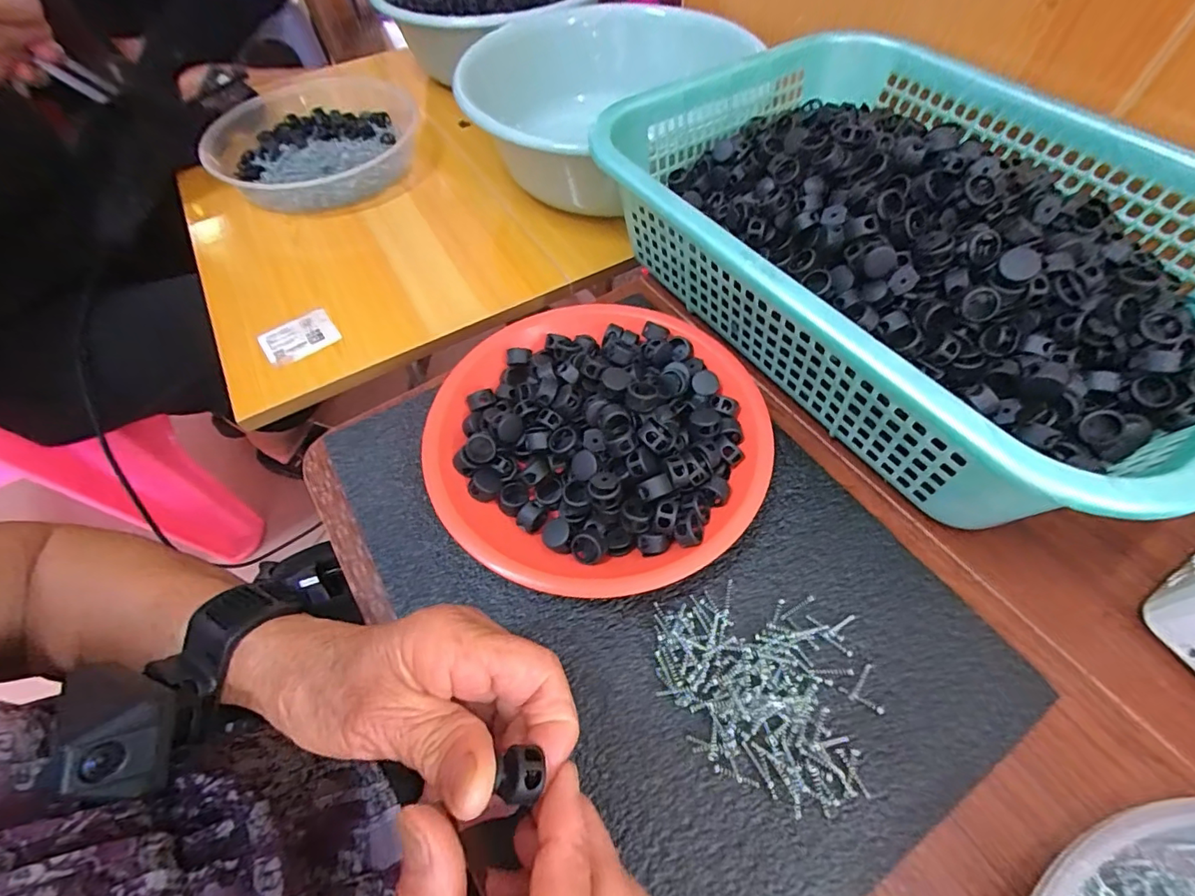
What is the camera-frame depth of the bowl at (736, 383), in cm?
29.3
